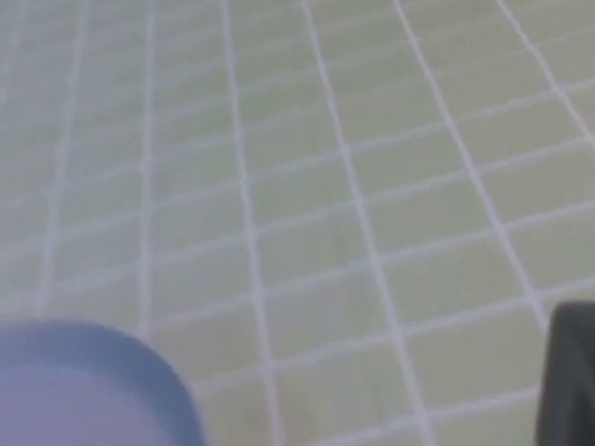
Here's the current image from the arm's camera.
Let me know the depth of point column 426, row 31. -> 0.549 meters.
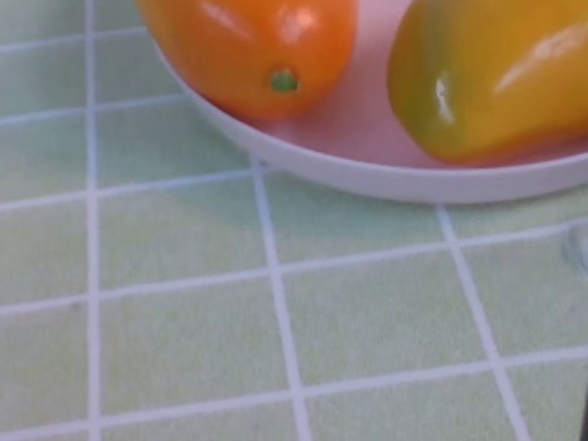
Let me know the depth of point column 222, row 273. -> 0.288 meters.
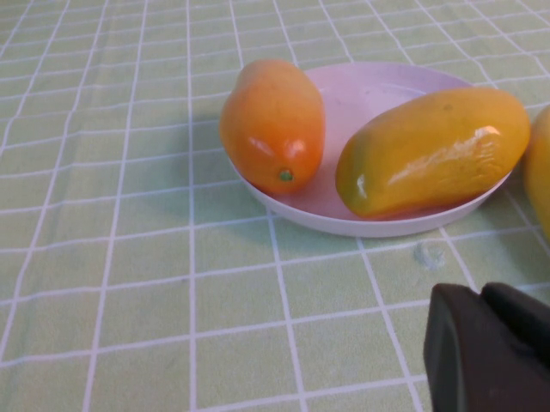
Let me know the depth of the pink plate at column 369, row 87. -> 0.405 meters.
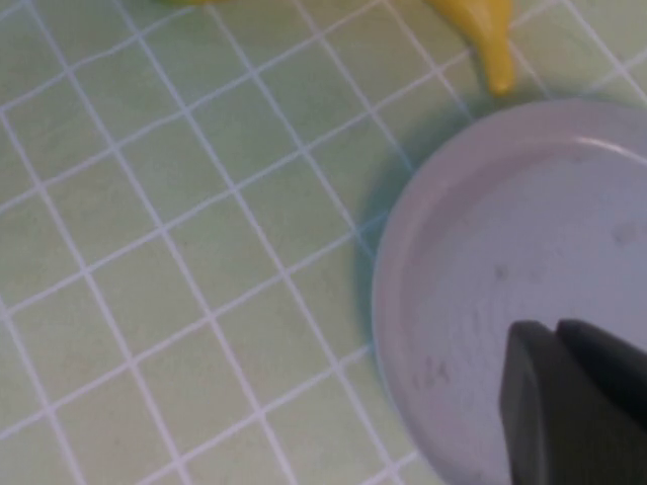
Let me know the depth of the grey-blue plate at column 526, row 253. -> 0.301 meters.
